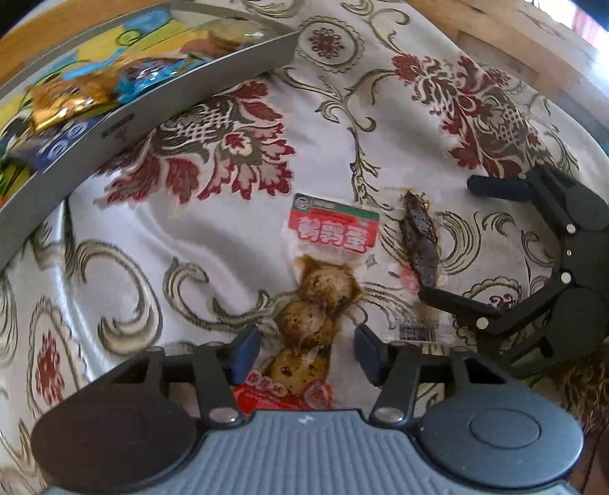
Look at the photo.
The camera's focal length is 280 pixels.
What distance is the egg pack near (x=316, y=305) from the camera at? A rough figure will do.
Approximately 160 millimeters

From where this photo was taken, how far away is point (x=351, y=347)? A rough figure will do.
Approximately 154 millimeters

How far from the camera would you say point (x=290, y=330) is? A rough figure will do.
Approximately 150 millimeters

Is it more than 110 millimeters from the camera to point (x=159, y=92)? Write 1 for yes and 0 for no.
1

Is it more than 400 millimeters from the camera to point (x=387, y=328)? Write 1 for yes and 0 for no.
0

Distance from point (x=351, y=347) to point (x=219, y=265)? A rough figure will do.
Approximately 88 millimeters

